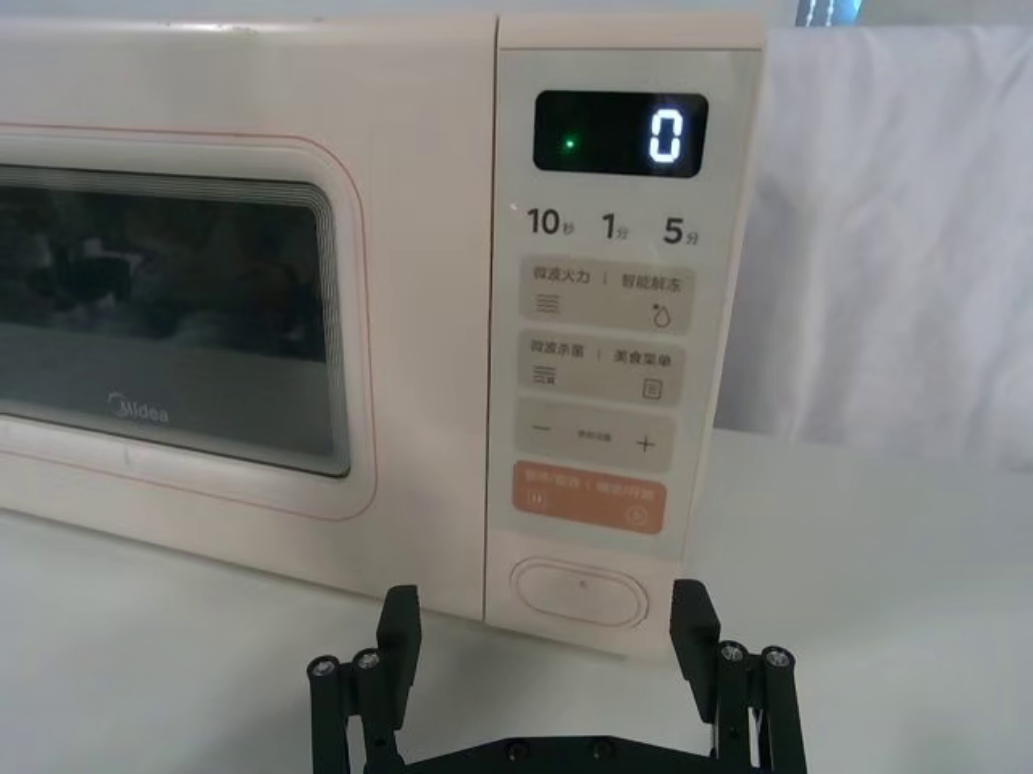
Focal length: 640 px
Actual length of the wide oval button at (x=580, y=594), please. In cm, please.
5.7 cm
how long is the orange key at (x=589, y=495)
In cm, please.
5.8 cm
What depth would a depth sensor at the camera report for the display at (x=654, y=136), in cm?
19.4 cm
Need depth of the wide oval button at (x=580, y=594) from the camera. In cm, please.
26.3 cm
